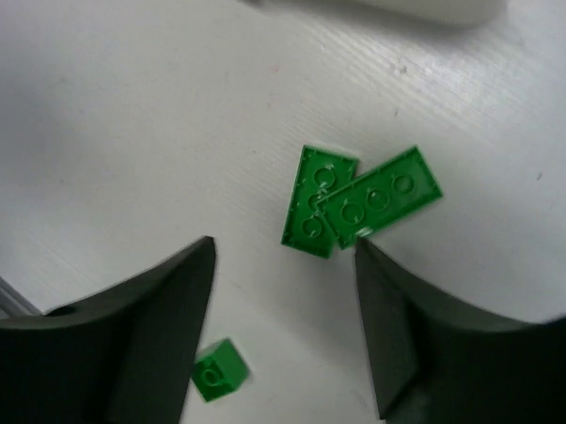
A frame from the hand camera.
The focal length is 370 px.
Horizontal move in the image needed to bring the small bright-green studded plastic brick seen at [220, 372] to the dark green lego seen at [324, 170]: right.
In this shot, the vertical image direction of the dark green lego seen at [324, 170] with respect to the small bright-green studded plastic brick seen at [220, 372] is up.
